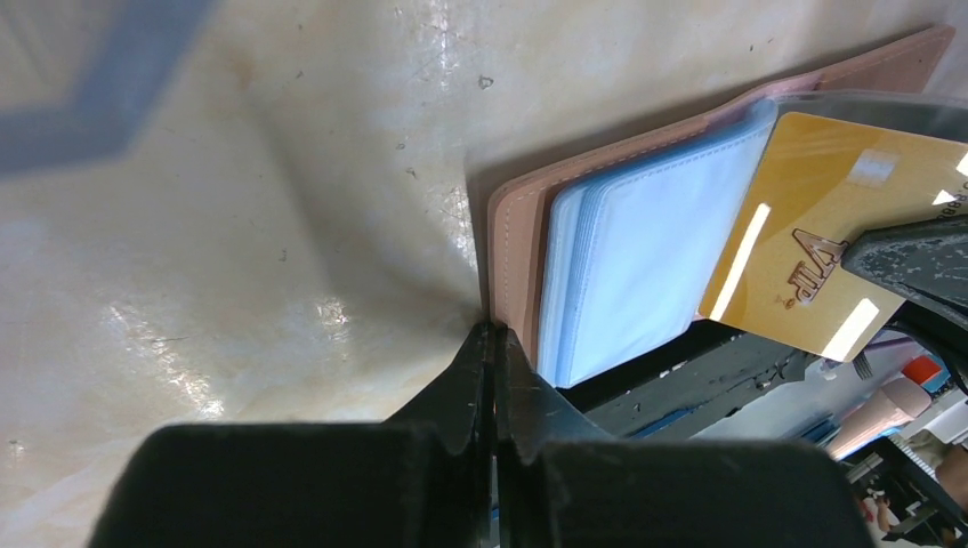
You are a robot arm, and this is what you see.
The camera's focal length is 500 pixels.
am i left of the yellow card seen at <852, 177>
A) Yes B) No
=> A)
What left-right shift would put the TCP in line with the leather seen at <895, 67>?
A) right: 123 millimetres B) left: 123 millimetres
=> A)
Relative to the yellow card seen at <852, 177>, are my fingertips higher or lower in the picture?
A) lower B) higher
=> A)
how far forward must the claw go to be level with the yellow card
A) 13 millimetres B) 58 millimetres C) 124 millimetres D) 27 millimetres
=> D)
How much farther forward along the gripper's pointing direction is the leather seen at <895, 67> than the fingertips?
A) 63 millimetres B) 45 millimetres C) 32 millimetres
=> A)
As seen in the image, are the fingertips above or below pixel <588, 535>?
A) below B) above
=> B)
